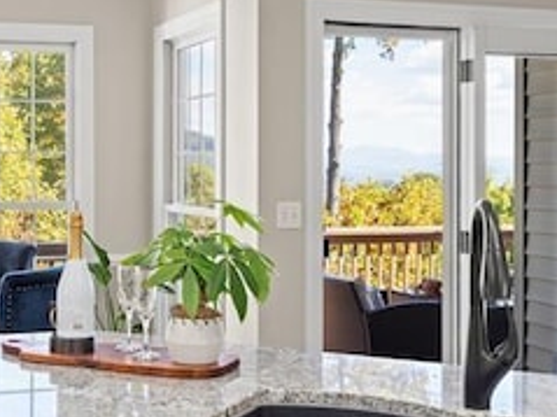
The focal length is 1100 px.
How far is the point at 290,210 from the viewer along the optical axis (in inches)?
187

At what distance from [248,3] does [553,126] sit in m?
1.61

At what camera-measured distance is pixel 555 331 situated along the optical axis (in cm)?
545

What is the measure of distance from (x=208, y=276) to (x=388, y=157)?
285cm

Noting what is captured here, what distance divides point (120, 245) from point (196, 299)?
152 inches

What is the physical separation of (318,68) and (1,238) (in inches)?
88.1

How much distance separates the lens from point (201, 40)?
18.2 feet

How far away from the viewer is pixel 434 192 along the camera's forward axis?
515cm

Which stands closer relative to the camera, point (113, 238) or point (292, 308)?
point (292, 308)

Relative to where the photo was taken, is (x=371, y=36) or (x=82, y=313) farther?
(x=371, y=36)

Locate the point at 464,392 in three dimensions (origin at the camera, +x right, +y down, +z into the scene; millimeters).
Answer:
(348, 347, 2143)

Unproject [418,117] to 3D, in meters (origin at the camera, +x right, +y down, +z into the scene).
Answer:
(0.63, -0.41, 5.10)

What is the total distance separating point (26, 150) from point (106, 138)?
45 cm

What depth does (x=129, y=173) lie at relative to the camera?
20.1ft

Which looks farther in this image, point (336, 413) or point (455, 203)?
point (455, 203)

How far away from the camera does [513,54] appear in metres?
5.22

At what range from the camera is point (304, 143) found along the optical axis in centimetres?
476

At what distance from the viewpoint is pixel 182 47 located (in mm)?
5874

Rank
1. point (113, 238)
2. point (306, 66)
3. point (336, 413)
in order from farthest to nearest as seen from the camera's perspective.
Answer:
point (113, 238)
point (306, 66)
point (336, 413)

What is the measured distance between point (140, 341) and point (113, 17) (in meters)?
3.75

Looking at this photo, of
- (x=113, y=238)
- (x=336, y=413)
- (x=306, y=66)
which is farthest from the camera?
(x=113, y=238)

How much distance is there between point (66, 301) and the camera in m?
2.52

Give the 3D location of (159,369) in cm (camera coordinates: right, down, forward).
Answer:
(-26, 35, 238)
